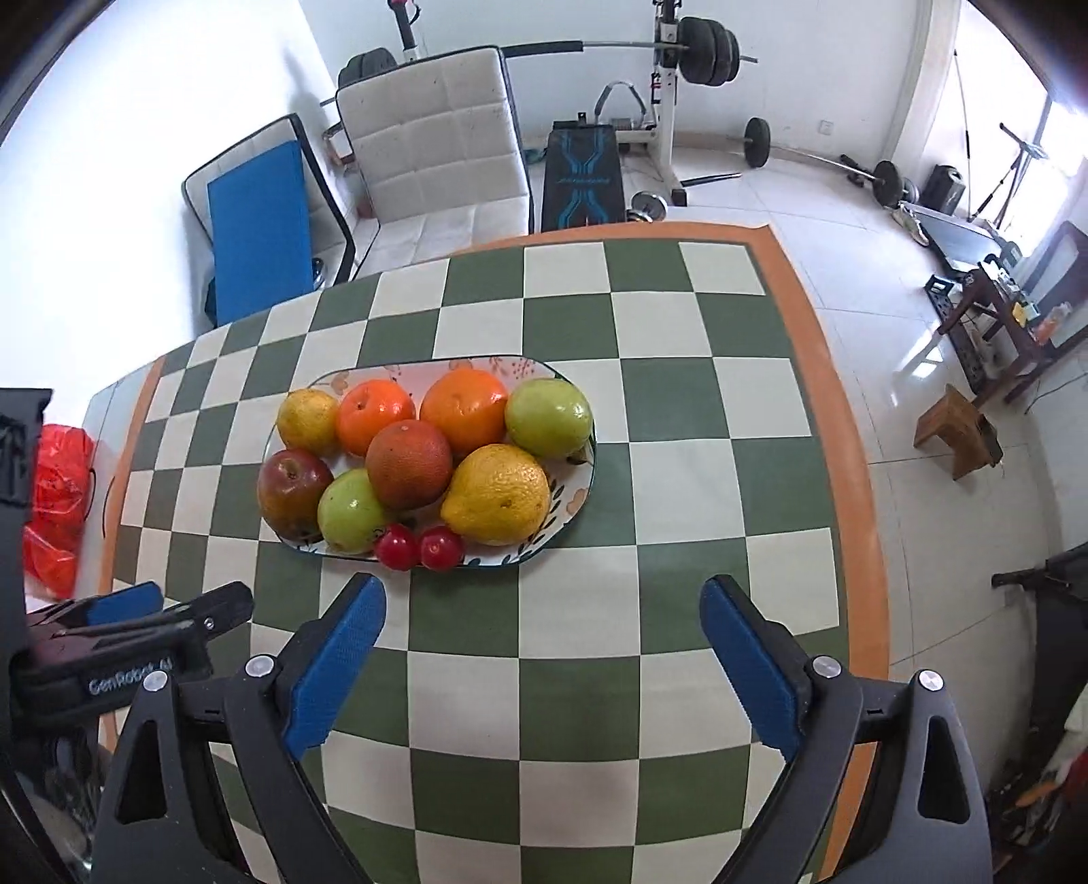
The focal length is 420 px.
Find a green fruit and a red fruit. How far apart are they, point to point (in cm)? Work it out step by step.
Green fruit: at (549, 419), depth ≈ 24.7 cm
Red fruit: at (440, 547), depth ≈ 23.6 cm
Gap across the image ≈ 9.9 cm
Depth gap = 24.7 - 23.6 = 1.1 cm
Distance = sqrt(gap across the image^2 + depth gap^2) = sqrt(9.9^2 + 1.1^2) = 10.0 cm
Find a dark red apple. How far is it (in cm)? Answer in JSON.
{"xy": [292, 480], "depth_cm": 25.3}
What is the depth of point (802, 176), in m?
1.51
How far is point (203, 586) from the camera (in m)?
0.30
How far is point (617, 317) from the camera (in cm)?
34.5
